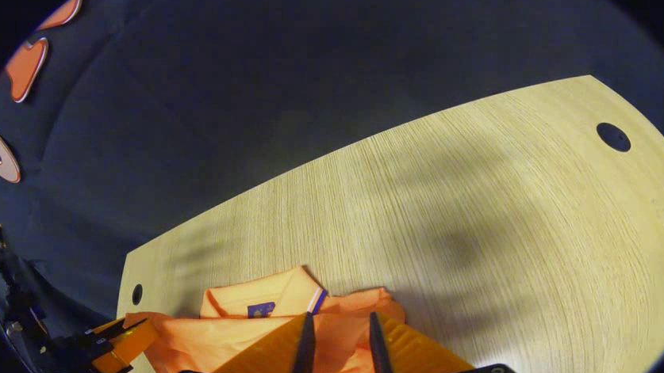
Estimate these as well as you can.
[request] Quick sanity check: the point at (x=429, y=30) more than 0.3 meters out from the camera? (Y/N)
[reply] N
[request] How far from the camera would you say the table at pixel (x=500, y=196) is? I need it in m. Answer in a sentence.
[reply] The distance between the lens and the table at pixel (x=500, y=196) is 0.198 meters.
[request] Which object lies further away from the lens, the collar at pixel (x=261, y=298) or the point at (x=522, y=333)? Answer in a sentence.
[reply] From the camera's viewpoint, the farther of the collar at pixel (x=261, y=298) and the point at (x=522, y=333) is the collar at pixel (x=261, y=298).
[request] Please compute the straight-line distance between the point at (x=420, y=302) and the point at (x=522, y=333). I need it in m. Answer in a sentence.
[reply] Taking depth into account, the point at (x=420, y=302) and the point at (x=522, y=333) are 0.091 meters apart.
